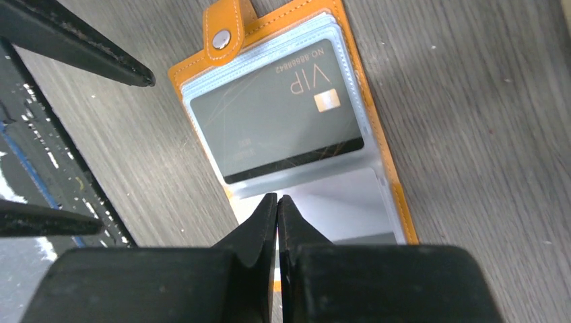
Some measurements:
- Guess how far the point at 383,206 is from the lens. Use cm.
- It's about 14.5 centimetres away.
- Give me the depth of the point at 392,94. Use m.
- Approximately 0.137 metres.
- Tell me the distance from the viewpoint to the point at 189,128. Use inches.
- The depth is 7.3 inches.
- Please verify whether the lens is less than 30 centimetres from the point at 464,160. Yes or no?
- yes
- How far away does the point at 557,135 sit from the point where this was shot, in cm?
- 12.0 centimetres or so.
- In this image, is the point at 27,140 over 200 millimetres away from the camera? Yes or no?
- yes
